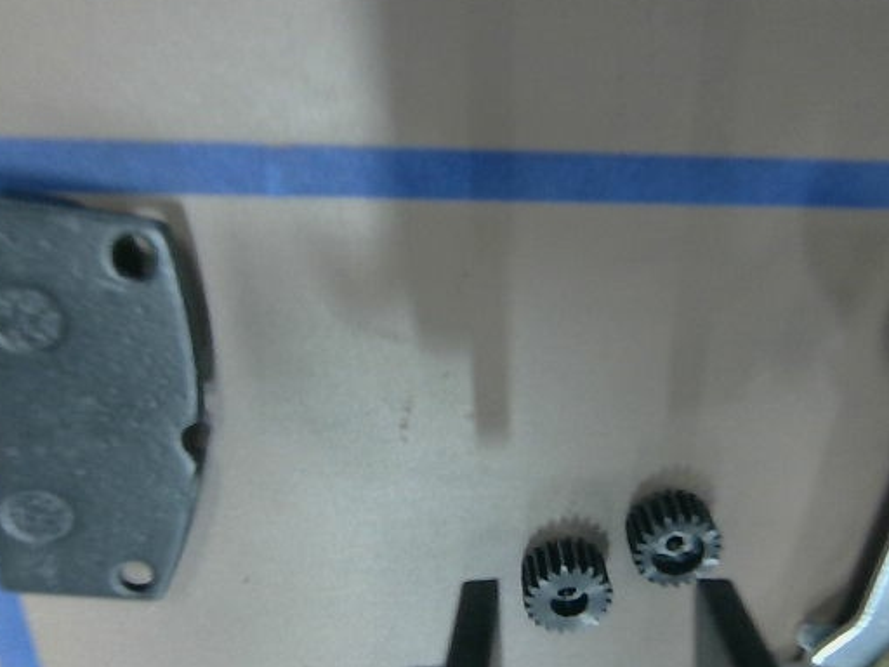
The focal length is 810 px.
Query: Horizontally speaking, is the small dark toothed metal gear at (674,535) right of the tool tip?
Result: yes
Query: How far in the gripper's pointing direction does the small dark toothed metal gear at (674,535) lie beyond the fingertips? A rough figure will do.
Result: 4 centimeters
